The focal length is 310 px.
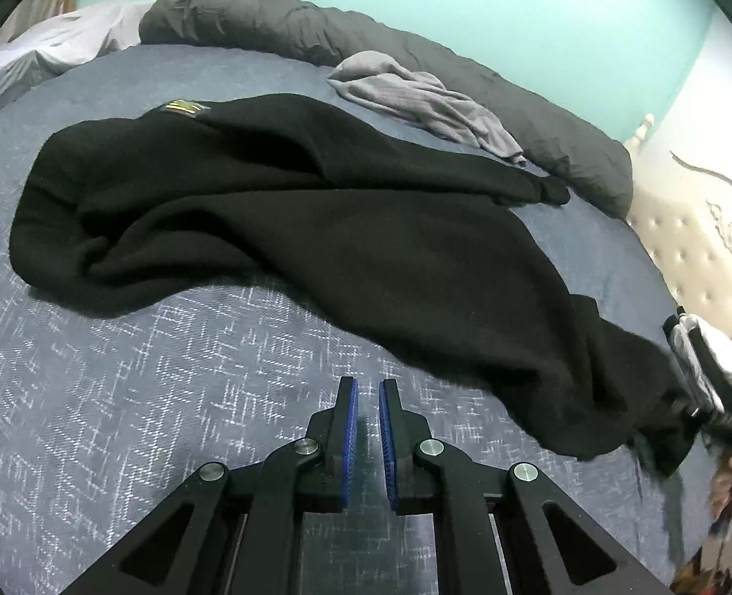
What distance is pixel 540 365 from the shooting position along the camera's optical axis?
0.626 feet

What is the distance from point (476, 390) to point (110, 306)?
0.794 ft

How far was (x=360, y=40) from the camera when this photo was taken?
59.0 cm

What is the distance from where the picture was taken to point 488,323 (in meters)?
0.204

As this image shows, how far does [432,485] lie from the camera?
6.7cm

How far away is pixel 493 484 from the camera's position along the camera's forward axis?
0.211 feet

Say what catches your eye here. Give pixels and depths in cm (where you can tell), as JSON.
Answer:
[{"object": "blue-grey woven bedcover", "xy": [116, 414], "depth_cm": 10.0}, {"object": "crumpled light grey garment", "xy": [415, 99], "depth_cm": 49.6}, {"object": "small yellow label", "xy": [184, 108], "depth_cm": 13.5}, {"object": "white sheet", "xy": [61, 50]}, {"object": "long dark grey rolled duvet", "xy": [275, 20]}, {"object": "black knitted garment", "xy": [315, 224], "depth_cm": 18.5}]

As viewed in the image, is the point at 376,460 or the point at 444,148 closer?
the point at 376,460

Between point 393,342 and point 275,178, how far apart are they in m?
0.130

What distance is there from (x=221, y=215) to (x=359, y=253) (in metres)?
0.087

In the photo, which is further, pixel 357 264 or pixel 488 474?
pixel 357 264

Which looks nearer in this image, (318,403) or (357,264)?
(318,403)

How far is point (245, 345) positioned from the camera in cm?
15.7

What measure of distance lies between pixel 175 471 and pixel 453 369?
18.2 cm

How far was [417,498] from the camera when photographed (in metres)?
0.063

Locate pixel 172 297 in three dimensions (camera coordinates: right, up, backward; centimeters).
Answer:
(-11.0, 0.0, -15.0)

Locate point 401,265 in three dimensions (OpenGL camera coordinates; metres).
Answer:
(0.023, 0.021, -0.199)

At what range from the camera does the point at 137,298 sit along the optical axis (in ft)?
0.444
